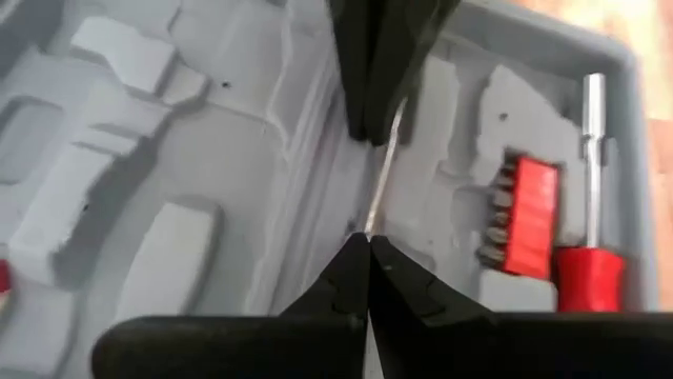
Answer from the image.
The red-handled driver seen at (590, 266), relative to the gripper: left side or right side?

right

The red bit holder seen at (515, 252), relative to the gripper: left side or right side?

right

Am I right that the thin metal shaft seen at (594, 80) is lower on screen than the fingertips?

no

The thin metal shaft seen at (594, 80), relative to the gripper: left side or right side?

right

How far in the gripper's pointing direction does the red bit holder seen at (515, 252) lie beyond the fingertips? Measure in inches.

1.0 in

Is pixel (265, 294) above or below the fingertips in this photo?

below

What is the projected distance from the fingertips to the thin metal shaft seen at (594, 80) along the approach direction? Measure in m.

0.078 m

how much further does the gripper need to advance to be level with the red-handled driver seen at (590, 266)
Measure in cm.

2.3 cm

